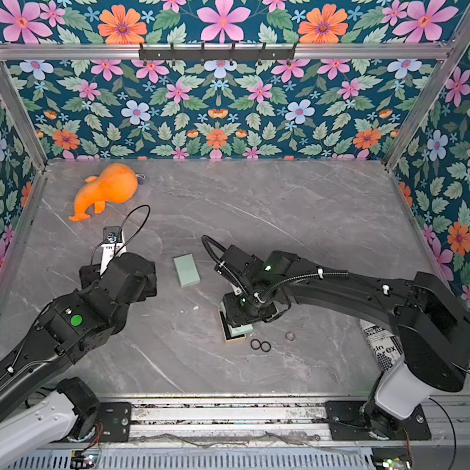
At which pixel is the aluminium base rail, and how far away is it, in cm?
(241, 419), 76.6 cm
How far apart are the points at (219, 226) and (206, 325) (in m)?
0.292
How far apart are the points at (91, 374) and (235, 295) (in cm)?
37.4
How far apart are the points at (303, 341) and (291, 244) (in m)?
0.268
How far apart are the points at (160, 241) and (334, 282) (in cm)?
58.2
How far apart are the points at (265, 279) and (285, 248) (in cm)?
42.4
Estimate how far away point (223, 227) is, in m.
1.063
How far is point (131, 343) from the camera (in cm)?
86.1
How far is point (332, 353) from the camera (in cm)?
84.8
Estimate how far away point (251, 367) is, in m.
0.827
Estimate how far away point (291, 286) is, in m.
0.574
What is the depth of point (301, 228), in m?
1.068
